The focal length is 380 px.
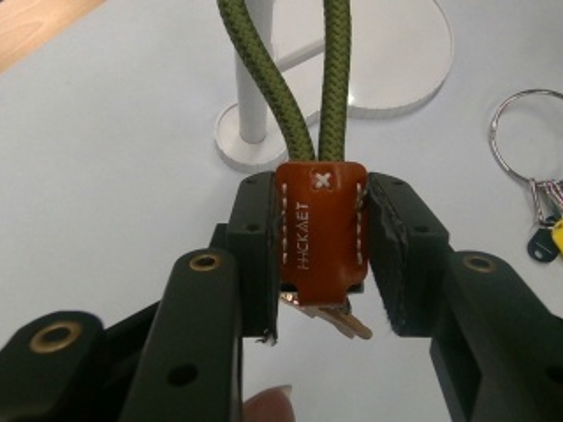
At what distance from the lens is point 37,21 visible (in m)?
0.348

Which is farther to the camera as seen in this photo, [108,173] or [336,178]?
[108,173]

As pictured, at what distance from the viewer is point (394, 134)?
316 millimetres

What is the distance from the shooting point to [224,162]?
297 millimetres

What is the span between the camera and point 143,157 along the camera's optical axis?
293mm

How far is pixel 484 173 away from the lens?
1.023 feet

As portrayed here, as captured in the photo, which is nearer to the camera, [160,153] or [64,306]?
[64,306]

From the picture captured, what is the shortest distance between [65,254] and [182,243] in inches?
3.08

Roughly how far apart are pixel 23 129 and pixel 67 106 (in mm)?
35

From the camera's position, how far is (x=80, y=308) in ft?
0.838

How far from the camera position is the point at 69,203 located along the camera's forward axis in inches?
10.94

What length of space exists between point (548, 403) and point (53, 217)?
30.0 centimetres

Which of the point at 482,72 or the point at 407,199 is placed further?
the point at 482,72

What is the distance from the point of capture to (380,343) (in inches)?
10.37

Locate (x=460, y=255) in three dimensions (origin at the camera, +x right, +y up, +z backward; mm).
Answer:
(36, -9, -76)

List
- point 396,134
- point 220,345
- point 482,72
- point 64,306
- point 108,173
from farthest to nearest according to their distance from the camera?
point 482,72, point 396,134, point 108,173, point 64,306, point 220,345

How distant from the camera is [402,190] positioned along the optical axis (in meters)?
0.094

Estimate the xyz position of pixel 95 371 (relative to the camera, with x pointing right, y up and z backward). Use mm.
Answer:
(-29, -25, -60)

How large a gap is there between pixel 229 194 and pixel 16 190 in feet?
0.495

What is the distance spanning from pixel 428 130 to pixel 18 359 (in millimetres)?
324

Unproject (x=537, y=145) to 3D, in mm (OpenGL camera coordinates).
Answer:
(225, 58, -324)

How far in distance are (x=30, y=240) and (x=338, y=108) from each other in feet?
0.837

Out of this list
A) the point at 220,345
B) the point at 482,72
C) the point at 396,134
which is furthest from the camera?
the point at 482,72
